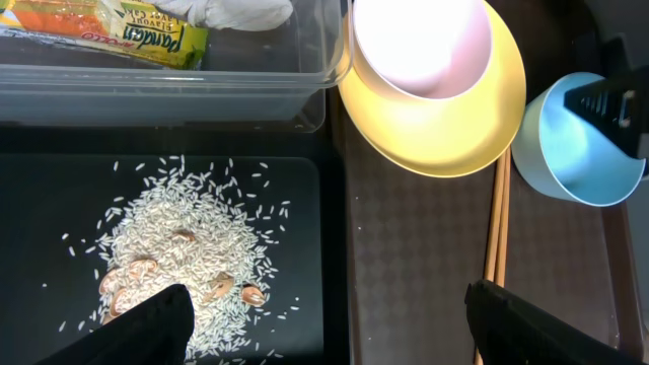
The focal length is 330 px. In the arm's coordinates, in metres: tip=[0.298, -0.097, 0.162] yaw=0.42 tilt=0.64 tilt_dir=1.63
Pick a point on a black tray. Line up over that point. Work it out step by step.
Black tray: at (62, 184)
Spot straight below the gripper: (270, 253)
Gap right in the image ≈ -0.145 m
Gap up in the image ≈ 0.047 m
Image right, in the arm's axes = (cos(yaw), sin(yaw)) = (cos(0.42), sin(0.42)) = (0.913, 0.408)
Image up, in the arm's axes = (-sin(yaw), cos(yaw)) = (-0.408, 0.913)
Move = gap right * image right + gap up * image up = -0.145 * (0.913, 0.408) + 0.047 * (-0.408, 0.913) = (-0.152, -0.016) m
New position = tip + move = (0.298, -0.097) + (-0.152, -0.016) = (0.146, -0.113) m
Length of the move = sqrt((-0.152)^2 + (-0.016)^2) = 0.153 m
Lined up to begin with (within 0.02 m)? 0.153 >= 0.02, so no
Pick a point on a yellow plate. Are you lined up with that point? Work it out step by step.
Yellow plate: at (442, 137)
Spot straight below the gripper: (270, 253)
Gap right in the image ≈ 0.149 m
Gap up in the image ≈ 0.103 m
Image right, in the arm's axes = (cos(yaw), sin(yaw)) = (cos(0.42), sin(0.42)) = (0.913, 0.408)
Image up, in the arm's axes = (-sin(yaw), cos(yaw)) = (-0.408, 0.913)
Move = gap right * image right + gap up * image up = 0.149 * (0.913, 0.408) + 0.103 * (-0.408, 0.913) = (0.094, 0.155) m
New position = tip + move = (0.298, -0.097) + (0.094, 0.155) = (0.392, 0.058) m
Length of the move = sqrt(0.094^2 + 0.155^2) = 0.181 m
Lined up (within 0.02 m)? 0.181 >= 0.02, so no
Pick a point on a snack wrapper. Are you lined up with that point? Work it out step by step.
Snack wrapper: at (123, 26)
Spot straight below the gripper: (270, 253)
Gap right in the image ≈ -0.112 m
Gap up in the image ≈ 0.161 m
Image right, in the arm's axes = (cos(yaw), sin(yaw)) = (cos(0.42), sin(0.42)) = (0.913, 0.408)
Image up, in the arm's axes = (-sin(yaw), cos(yaw)) = (-0.408, 0.913)
Move = gap right * image right + gap up * image up = -0.112 * (0.913, 0.408) + 0.161 * (-0.408, 0.913) = (-0.168, 0.101) m
New position = tip + move = (0.298, -0.097) + (-0.168, 0.101) = (0.130, 0.004) m
Length of the move = sqrt((-0.168)^2 + 0.101^2) = 0.196 m
Lined up (within 0.02 m)? 0.196 >= 0.02, so no
